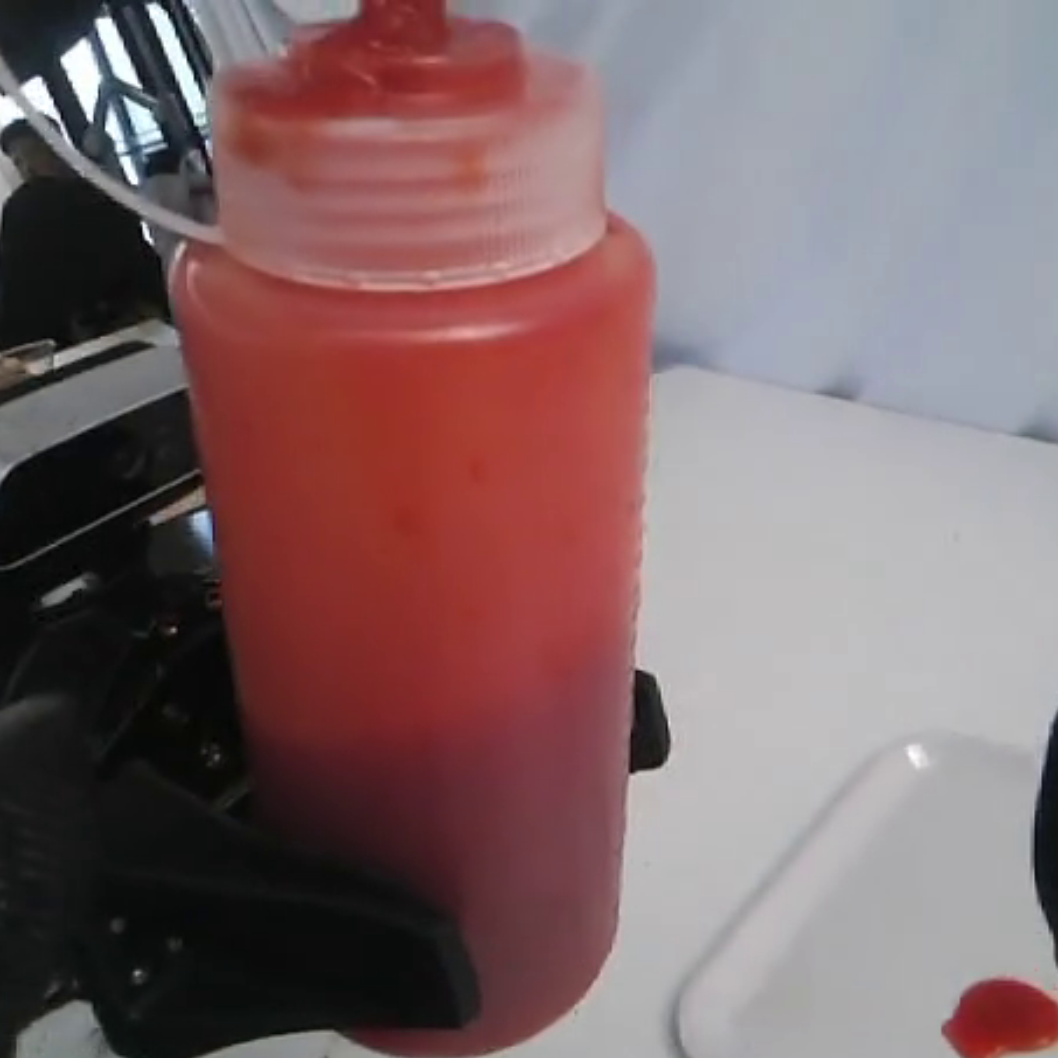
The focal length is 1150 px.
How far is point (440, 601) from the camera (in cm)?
15.7
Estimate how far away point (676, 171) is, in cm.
92.1
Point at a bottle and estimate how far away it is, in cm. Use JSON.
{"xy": [421, 585], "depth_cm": 15.5}
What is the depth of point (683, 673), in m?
0.642
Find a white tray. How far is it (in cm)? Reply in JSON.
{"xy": [841, 958], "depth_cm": 43.8}
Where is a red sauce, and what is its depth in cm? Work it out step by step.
Location: (1005, 1021)
Edge pixels: (993, 979), (1012, 1053)
Span in the image = √((1012 - 993)² + (1053 - 979)²) = 76 px
Physical span ≈ 2.6 cm
Distance from the camera = focal length · physical span / span in the image = 1150 · 2.6 / 76 = 39.3 cm
